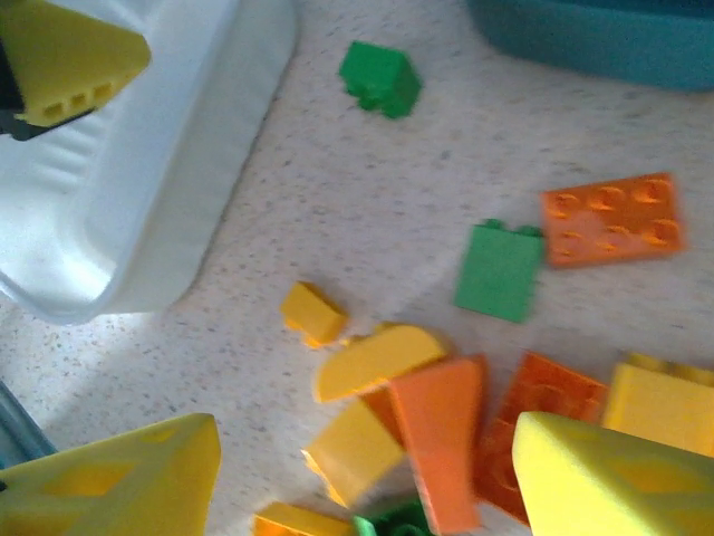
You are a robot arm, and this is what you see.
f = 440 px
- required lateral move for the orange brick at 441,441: right
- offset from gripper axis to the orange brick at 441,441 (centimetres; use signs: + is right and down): [3.2, 6.7]
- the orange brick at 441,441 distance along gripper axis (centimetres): 6.0
